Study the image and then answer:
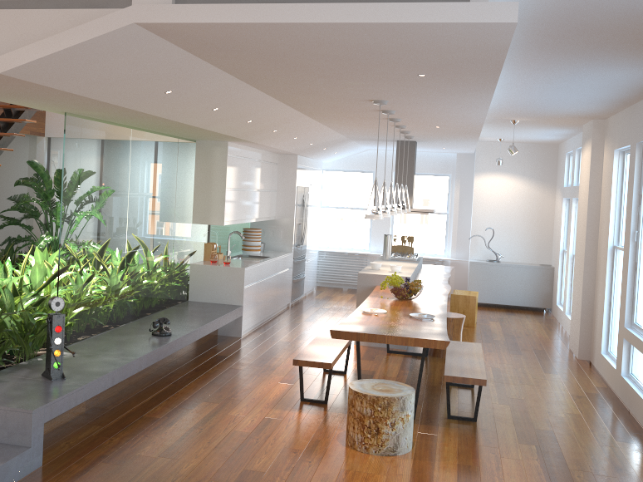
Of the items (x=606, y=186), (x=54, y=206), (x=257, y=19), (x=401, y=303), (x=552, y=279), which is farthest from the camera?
(x=552, y=279)

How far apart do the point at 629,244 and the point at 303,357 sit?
10.5 ft

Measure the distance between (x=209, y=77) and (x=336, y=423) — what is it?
8.96ft

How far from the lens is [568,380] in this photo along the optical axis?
751 centimetres

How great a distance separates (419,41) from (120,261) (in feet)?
13.5

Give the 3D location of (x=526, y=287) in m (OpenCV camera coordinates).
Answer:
(3.27, 0.74, 11.99)

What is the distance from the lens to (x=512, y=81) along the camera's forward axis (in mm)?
5925

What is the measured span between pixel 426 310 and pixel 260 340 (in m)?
2.39

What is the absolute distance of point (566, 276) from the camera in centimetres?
1055

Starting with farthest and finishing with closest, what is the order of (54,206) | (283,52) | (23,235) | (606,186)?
(23,235)
(54,206)
(606,186)
(283,52)

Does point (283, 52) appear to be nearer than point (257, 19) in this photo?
No

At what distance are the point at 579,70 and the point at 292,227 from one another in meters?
6.17

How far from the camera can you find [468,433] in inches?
221

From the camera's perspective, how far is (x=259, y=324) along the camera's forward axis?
9438 mm

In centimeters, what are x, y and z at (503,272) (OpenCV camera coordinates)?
(293, 51, 1204)

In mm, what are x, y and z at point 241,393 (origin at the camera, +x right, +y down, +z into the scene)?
(-682, 1291, 6282)

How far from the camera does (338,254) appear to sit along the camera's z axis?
1349cm

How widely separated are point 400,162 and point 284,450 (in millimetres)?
6245

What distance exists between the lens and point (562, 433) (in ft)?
19.0

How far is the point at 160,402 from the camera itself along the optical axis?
5874 millimetres

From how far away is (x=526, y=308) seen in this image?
483 inches

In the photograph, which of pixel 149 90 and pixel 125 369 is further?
pixel 125 369

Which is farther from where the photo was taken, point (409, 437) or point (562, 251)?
point (562, 251)
